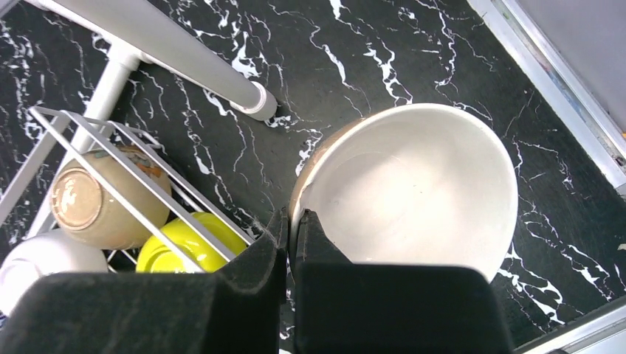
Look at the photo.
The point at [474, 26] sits 329 millimetres from the camera.
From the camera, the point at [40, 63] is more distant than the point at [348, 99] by 88 millimetres.
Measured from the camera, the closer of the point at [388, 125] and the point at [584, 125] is the point at [388, 125].
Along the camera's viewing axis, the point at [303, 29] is 366 millimetres out.
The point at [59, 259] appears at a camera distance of 322 millimetres.
